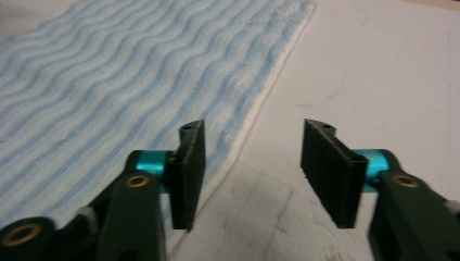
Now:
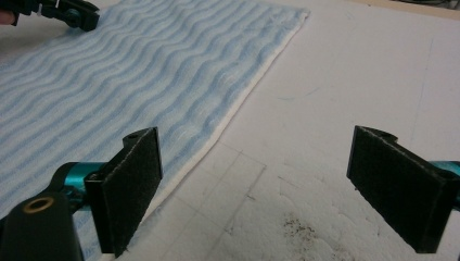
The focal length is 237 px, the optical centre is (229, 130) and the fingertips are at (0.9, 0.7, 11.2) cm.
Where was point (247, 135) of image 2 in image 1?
[269, 151]
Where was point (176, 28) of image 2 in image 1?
[168, 22]
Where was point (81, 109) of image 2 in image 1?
[63, 124]
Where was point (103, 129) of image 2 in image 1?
[93, 150]
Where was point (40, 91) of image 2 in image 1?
[8, 102]
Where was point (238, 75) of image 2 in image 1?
[249, 79]
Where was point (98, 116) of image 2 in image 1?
[85, 133]
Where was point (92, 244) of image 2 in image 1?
out of view
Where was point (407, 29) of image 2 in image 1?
[420, 23]
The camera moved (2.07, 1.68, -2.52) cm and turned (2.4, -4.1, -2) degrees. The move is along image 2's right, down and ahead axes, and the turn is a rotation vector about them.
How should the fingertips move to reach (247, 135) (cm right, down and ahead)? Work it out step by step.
Same point in image 1: (269, 151)
Lens distortion: small
Without the rotation = (269, 151) rotated by (-2.4, 4.1, 2) degrees = (286, 163)
Parallax in x = 286 − 247 = 39 px
Pixels from centre = 286 − 229 = 57 px
Depth = (focal length × move right − pixels from centre × move ahead) ÷ parallax = (237 × 2.07 − 57 × (-2.52)) ÷ 39 = (490.59 − (-143.64)) ÷ 39 = 634.23 ÷ 39 = 16.3 cm
Right of the camera = (x − centre x) × depth ÷ focal length = (247 − 229) × 16.3 ÷ 237 = 1.2 cm
Down from the camera = (y − centre y) × depth ÷ focal length = (135 − 130) × 16.3 ÷ 237 = 0.3 cm
Offset = (right, down, depth) − fingertips = (1.2, 0.3, 16.3) − (0.9, 0.7, 11.2) = (0.3, -0.4, 5.1) cm
Would the fingertips close on that exact spot? no
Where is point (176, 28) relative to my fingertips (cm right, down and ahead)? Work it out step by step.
Same point in image 1: (168, 22)
Lens distortion: small
Without the rotation = (168, 22) rotated by (-2.4, 4.1, 2) degrees = (190, 34)
Parallax in x = 190 − 176 = 14 px
Pixels from centre = 190 − 229 = -39 px
Depth = (focal length × move right − pixels from centre × move ahead) ÷ parallax = (237 × 2.07 − (-39) × (-2.52)) ÷ 14 = (490.59 − 98.28) ÷ 14 = 392.31 ÷ 14 = 28.0 cm
Right of the camera = (x − centre x) × depth ÷ focal length = (176 − 229) × 28.0 ÷ 237 = -6.3 cm
Down from the camera = (y − centre y) × depth ÷ focal length = (28 − 130) × 28.0 ÷ 237 = -12.1 cm
Offset = (right, down, depth) − fingertips = (-6.3, -12.1, 28.0) − (0.9, 0.7, 11.2) = (-7.2, -12.8, 16.8) cm
Would the fingertips close on that exact spot? no
